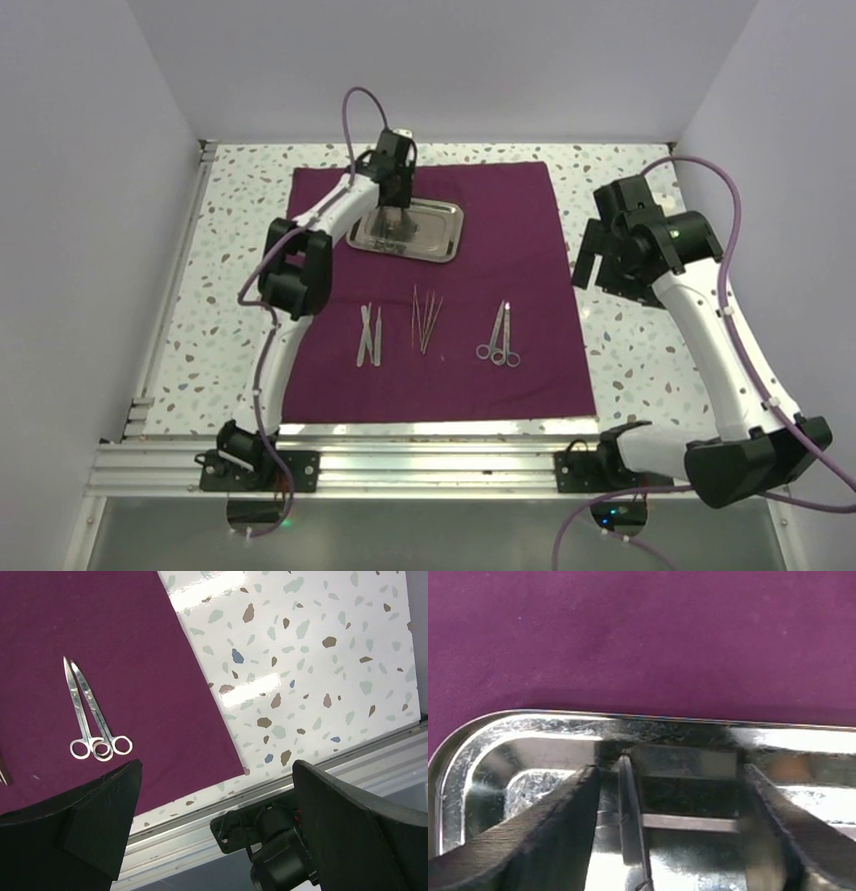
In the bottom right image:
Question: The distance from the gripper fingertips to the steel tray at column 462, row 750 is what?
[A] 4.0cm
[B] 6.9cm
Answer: [B]

